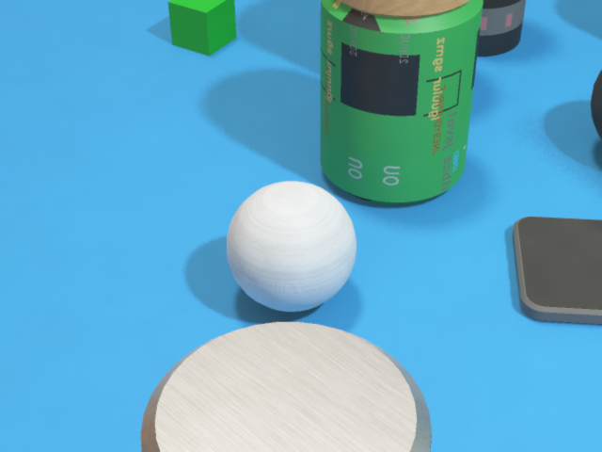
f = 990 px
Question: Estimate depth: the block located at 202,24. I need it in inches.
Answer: 24.4 in

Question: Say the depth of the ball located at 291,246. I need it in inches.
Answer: 16.0 in

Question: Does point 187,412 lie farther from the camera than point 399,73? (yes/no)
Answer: No

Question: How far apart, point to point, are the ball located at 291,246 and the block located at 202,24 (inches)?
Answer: 10.2 in

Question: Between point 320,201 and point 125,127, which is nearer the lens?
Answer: Point 320,201

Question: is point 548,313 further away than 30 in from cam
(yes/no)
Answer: No

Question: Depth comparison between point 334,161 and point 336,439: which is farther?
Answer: Point 334,161

